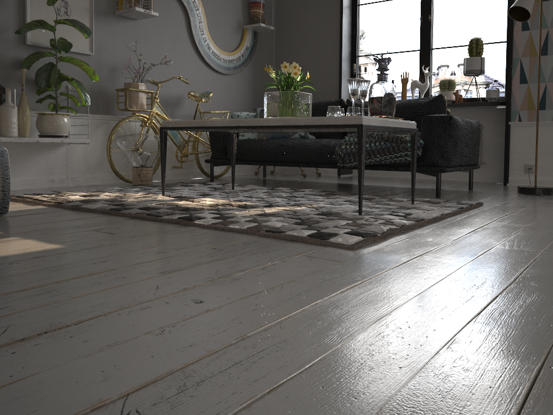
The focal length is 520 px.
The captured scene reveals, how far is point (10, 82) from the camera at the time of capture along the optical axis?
377cm

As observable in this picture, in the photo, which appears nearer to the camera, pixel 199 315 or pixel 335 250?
pixel 199 315

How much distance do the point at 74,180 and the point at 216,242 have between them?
2.75 meters

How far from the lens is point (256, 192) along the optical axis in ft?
12.1

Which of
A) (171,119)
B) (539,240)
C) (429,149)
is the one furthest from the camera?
(171,119)

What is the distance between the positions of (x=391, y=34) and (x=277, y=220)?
125ft

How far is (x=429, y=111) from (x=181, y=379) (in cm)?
376

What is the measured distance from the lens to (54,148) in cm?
410

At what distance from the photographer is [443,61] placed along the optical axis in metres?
35.3

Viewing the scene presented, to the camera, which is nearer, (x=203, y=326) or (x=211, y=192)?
(x=203, y=326)

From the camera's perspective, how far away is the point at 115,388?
2.60 feet

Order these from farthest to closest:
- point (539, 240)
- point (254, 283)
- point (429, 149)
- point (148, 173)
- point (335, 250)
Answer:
point (148, 173) > point (429, 149) > point (539, 240) > point (335, 250) > point (254, 283)

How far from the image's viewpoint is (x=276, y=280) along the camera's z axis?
141 centimetres

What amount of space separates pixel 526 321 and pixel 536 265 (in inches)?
23.0

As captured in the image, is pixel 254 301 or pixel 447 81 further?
pixel 447 81

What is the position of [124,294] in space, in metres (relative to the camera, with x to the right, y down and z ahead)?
(-0.37, 0.21, 1.27)

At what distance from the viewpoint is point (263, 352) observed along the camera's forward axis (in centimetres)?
93

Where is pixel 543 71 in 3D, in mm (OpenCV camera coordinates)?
(2423, -1236, 4605)

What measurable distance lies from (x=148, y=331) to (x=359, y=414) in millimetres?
467

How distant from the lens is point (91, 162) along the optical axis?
4380 mm

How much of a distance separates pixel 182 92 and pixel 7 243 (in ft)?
11.5

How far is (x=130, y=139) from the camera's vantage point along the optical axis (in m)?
4.08

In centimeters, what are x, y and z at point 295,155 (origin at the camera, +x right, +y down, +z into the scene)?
(16, -42, 421)
